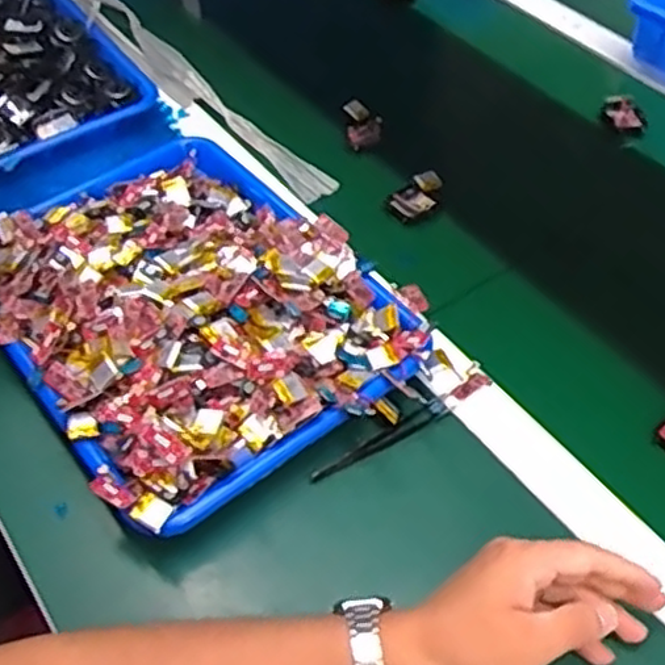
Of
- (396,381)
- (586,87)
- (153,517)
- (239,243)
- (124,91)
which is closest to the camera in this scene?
(153,517)

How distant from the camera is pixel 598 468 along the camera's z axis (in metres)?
0.576

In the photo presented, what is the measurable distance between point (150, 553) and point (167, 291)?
7.12 inches

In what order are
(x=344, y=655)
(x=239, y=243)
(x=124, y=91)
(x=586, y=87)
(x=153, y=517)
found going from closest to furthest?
1. (x=344, y=655)
2. (x=153, y=517)
3. (x=239, y=243)
4. (x=124, y=91)
5. (x=586, y=87)

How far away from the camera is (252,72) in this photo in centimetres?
152.9

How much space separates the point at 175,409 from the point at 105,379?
0.054 meters

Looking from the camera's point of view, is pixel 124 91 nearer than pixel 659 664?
No

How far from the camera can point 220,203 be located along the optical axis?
2.286ft

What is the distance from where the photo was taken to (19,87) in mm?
808

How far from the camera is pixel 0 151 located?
76.0 centimetres

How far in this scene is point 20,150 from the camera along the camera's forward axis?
0.748m

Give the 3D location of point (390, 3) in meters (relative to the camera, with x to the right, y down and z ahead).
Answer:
(0.068, -0.385, 0.973)

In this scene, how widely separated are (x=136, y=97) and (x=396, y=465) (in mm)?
449

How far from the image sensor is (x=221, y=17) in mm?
1500

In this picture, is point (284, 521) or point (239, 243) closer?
point (284, 521)

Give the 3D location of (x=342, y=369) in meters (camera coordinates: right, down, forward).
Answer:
(0.007, 0.026, 0.579)

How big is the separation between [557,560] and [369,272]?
0.263 m

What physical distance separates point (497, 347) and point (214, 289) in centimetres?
21.4

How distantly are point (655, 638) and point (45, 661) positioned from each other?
0.336m

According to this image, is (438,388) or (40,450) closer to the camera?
(438,388)

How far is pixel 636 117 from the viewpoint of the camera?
2.579ft

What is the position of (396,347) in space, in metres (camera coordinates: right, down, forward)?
(0.045, 0.011, 0.583)

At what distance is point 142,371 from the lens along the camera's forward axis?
551 millimetres
